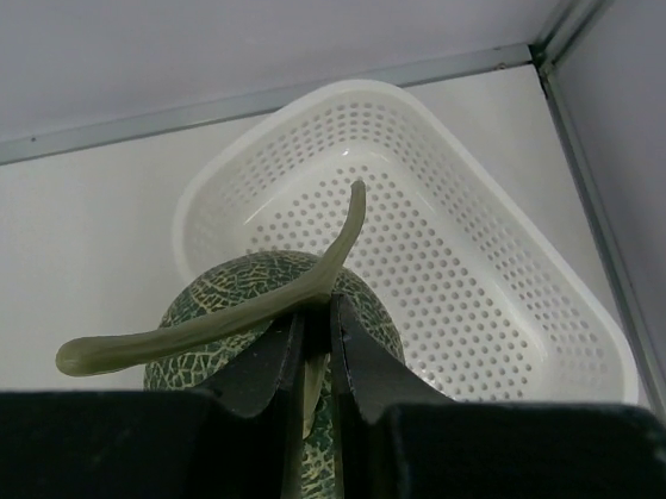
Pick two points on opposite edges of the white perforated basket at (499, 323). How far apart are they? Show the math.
Real span ≈ 32.9 cm
Edges: (222, 154), (617, 326)
Span in the image = √((617 - 222)² + (326 - 154)²) = 431 px
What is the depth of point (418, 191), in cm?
45.0
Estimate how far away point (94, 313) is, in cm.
43.1
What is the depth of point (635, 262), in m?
0.444
